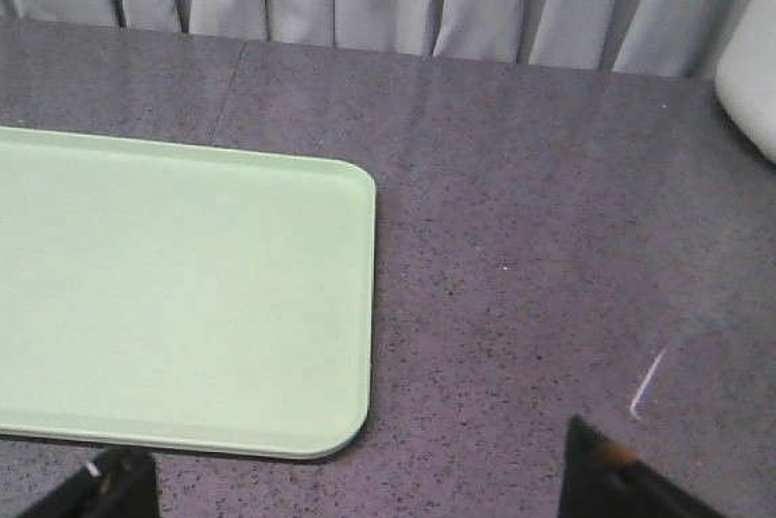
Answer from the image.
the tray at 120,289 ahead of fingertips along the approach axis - 28.3 centimeters
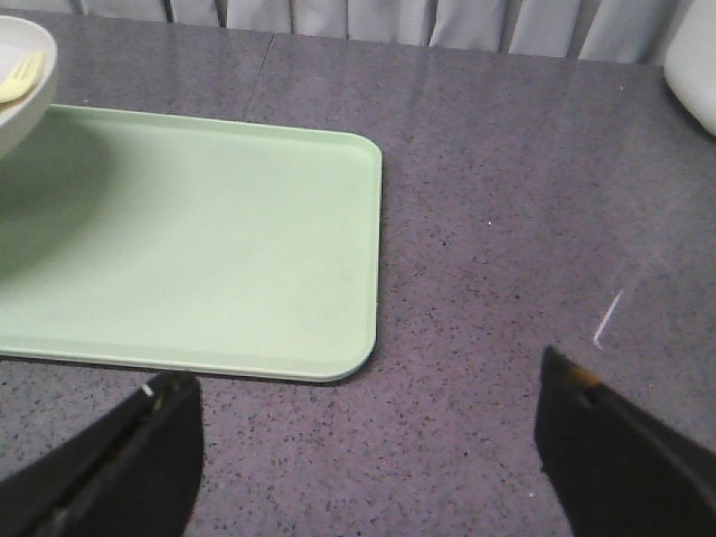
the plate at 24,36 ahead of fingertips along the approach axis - 34.7 centimeters
